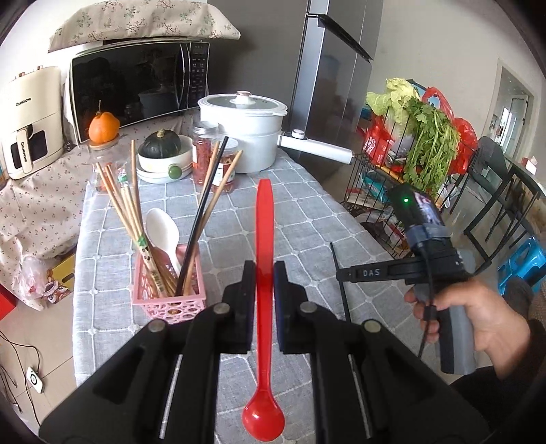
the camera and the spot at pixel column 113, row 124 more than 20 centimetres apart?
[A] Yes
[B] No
A
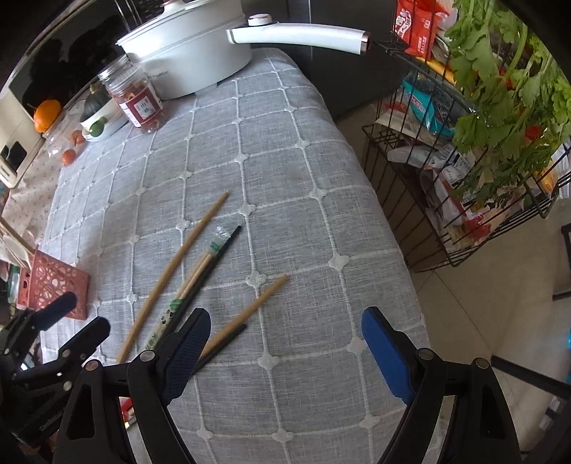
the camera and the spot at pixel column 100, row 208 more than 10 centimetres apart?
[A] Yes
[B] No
A
